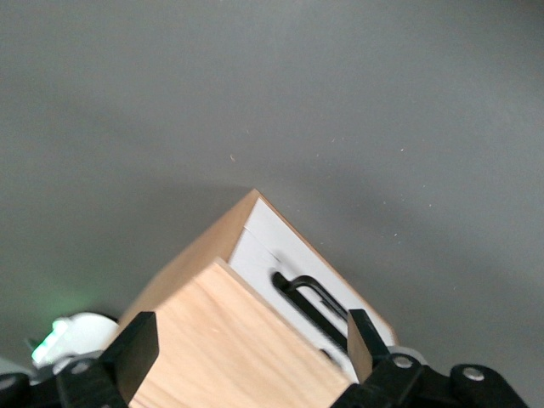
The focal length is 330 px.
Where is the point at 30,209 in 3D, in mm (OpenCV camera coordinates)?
(-424, 3, 566)

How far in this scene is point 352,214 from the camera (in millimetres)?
499

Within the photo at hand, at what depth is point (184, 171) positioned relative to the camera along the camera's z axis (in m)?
0.504

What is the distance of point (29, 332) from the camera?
2.253 feet

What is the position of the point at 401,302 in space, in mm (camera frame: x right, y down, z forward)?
(212, 158, 549)

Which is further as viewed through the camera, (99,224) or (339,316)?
(99,224)

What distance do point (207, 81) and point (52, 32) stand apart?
22.3cm

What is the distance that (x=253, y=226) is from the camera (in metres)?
0.411

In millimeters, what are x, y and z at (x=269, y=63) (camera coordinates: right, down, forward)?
(-7, -189, 431)

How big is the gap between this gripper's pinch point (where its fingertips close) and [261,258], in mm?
211

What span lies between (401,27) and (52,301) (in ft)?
2.488

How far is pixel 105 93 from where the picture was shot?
47.2cm

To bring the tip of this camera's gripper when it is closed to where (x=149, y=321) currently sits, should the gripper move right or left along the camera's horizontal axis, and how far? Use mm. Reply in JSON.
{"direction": "left", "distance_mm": 44}

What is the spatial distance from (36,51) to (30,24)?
0.033 meters

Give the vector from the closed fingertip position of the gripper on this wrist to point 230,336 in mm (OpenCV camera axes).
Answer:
(-35, 70, 174)

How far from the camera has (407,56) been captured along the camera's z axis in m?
0.409

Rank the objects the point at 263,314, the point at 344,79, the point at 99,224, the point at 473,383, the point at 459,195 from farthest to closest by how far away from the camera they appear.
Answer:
the point at 99,224 > the point at 459,195 > the point at 344,79 > the point at 263,314 > the point at 473,383

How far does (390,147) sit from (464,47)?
145mm

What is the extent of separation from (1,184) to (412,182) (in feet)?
2.181

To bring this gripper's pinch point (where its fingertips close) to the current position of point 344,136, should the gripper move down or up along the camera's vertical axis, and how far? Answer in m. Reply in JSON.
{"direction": "up", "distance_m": 0.161}

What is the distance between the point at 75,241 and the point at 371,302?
52.7 centimetres

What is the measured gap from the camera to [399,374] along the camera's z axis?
9.9 cm

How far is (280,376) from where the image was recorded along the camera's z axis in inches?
13.83

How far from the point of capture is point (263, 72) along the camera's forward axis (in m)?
0.436

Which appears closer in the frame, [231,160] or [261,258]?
[261,258]

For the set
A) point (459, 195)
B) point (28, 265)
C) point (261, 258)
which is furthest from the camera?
point (28, 265)
